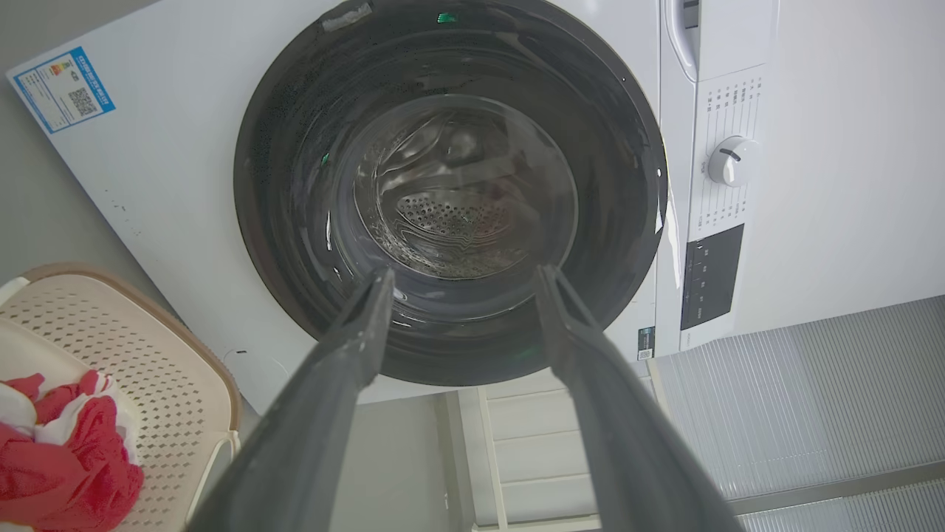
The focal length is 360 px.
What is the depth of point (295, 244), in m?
0.439
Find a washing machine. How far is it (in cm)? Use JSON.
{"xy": [454, 141], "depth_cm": 44.6}
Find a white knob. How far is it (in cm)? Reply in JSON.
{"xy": [733, 163], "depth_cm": 41.8}
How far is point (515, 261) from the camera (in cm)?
52.1
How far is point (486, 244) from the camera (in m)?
0.520
